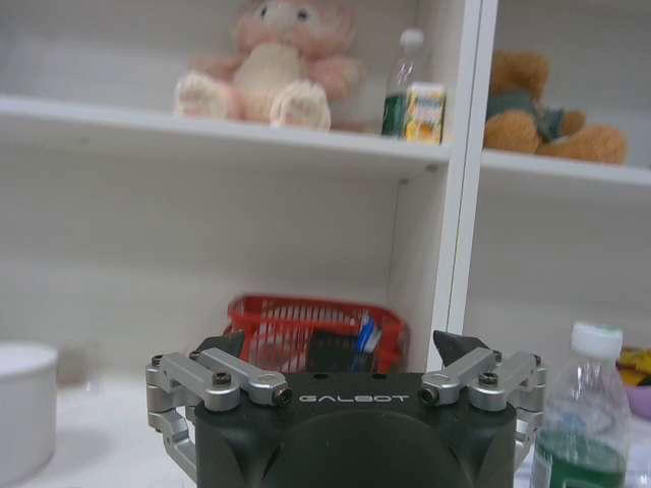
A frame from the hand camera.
distance camera the spot at (x=583, y=60)
Give it in inches.
27.7in.
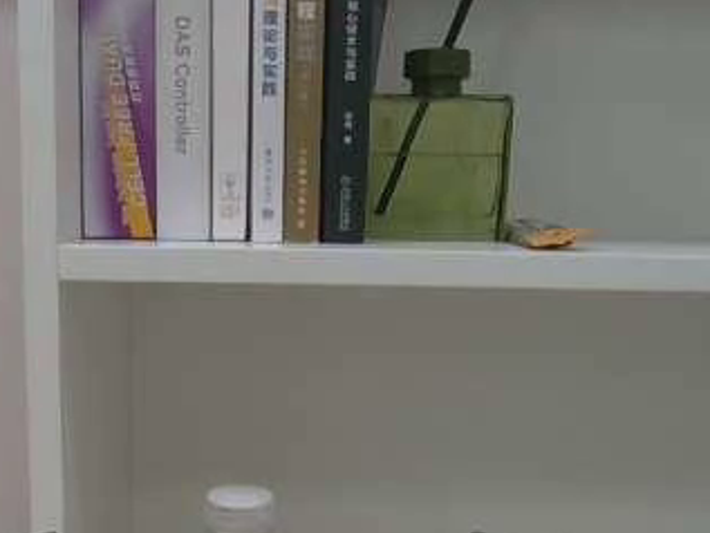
distance camera the spot at (x=330, y=92)
Give it in inches.
19.4in.
